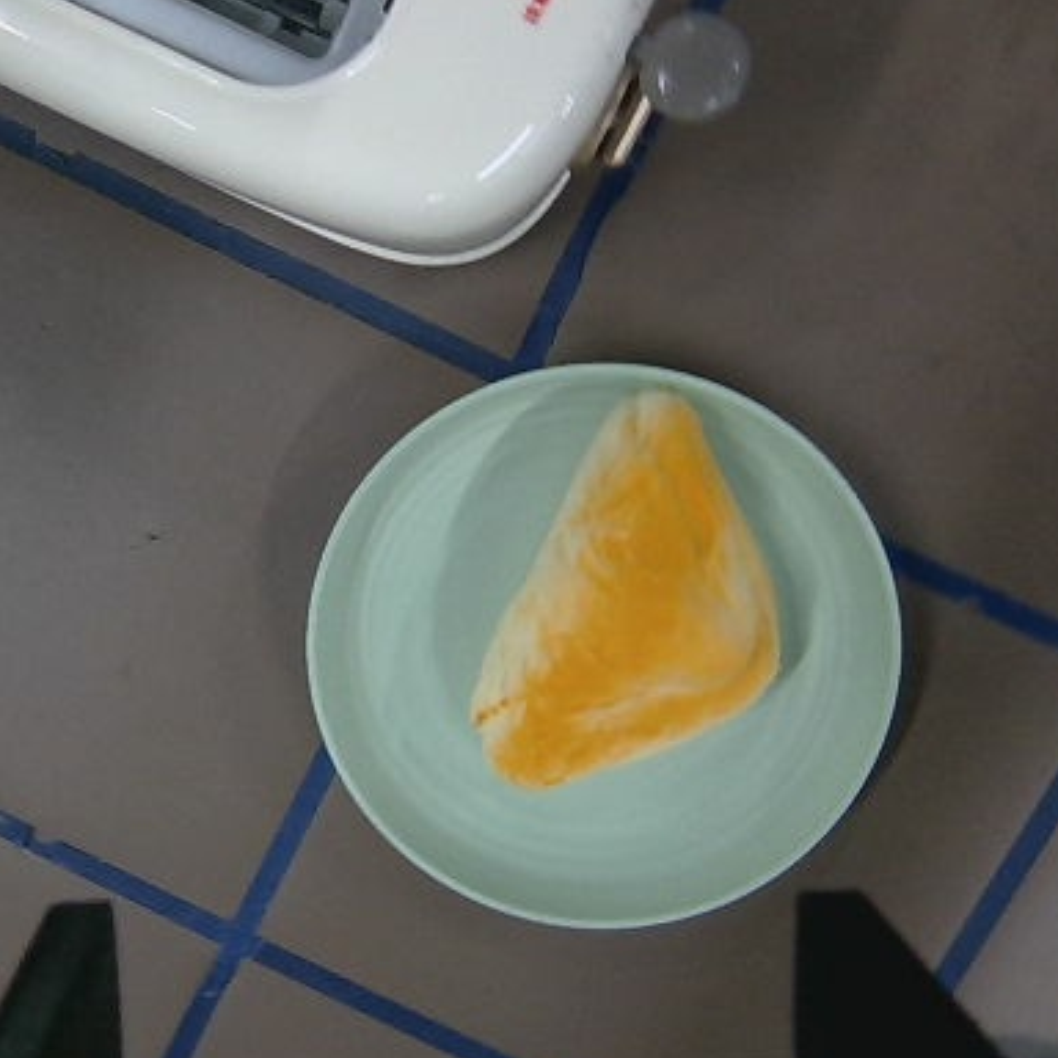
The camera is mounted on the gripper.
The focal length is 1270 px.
What's the minimum gripper opening that fits around the pale green plate near <676, 833> in mm? 200 mm
